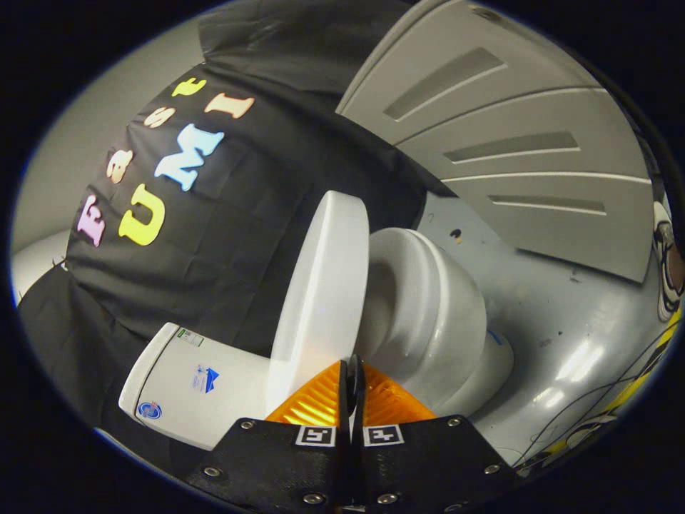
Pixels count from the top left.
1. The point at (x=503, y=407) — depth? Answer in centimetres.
25.7 centimetres.
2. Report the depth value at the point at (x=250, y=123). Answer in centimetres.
85.3 centimetres.
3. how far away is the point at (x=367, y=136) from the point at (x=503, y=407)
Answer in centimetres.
113.3 centimetres.
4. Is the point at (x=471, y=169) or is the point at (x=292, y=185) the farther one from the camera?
The point at (x=292, y=185).
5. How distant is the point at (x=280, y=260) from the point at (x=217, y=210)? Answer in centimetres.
37.6 centimetres.
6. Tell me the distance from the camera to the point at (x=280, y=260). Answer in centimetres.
93.7 centimetres.
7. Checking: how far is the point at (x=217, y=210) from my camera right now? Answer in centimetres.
88.2 centimetres.
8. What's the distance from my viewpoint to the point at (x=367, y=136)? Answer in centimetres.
89.5 centimetres.
